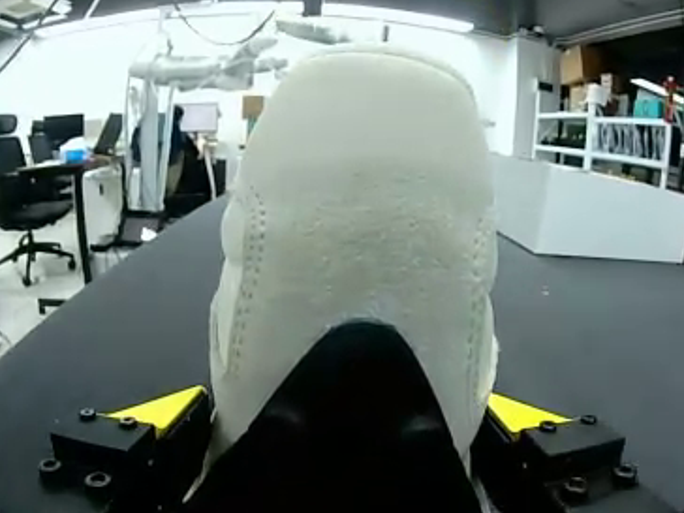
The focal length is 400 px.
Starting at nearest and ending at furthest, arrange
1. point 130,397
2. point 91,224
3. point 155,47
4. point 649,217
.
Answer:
1. point 130,397
2. point 649,217
3. point 155,47
4. point 91,224

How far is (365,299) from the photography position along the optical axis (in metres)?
0.068

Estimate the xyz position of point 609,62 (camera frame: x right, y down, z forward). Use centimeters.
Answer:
(328.1, -237.4, 362.9)

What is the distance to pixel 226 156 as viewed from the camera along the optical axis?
14.477 feet

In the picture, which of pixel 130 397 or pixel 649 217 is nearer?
pixel 130 397

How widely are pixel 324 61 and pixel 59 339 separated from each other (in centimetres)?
20.1

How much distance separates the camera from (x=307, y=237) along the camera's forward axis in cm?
7.0

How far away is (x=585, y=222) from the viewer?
0.396 m

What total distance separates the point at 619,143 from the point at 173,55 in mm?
3732

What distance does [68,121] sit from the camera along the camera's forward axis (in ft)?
12.793

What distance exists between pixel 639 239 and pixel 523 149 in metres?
4.758

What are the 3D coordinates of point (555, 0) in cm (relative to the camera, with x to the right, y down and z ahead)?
(264.7, -317.3, 365.5)

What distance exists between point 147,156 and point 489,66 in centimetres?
422.9

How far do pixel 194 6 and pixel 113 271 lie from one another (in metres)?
4.960

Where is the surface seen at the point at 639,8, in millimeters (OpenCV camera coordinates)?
(3009, -2508, 2558)

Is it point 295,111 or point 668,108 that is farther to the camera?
point 668,108

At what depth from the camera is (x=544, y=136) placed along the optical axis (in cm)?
447.8

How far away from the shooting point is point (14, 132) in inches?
79.70

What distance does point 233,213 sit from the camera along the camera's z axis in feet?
0.257

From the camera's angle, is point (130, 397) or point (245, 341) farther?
point (130, 397)

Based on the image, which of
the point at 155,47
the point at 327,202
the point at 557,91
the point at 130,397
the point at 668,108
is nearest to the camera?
the point at 327,202

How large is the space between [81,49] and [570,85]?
6329 millimetres

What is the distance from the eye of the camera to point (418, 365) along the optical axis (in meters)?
0.068
